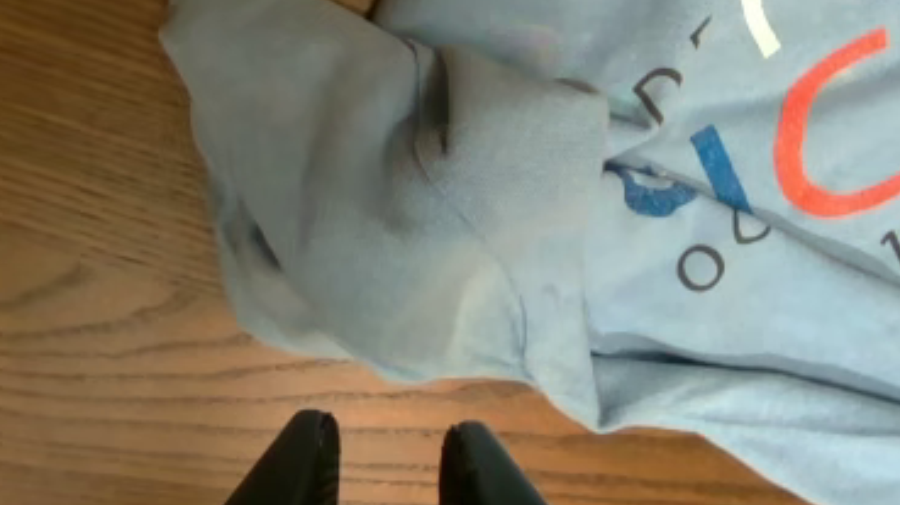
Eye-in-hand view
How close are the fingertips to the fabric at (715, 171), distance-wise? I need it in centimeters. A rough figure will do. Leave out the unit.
17

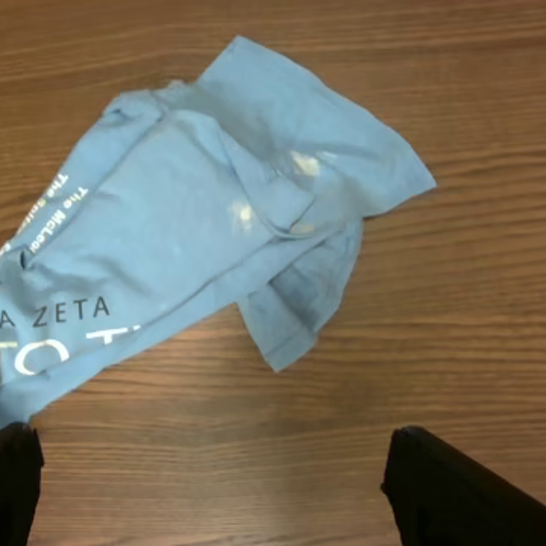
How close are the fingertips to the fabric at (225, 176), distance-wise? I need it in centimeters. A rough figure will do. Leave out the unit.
27

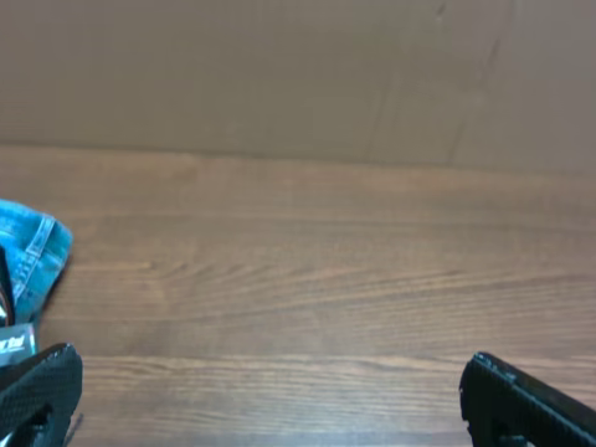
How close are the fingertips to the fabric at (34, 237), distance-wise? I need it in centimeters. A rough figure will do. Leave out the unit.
37

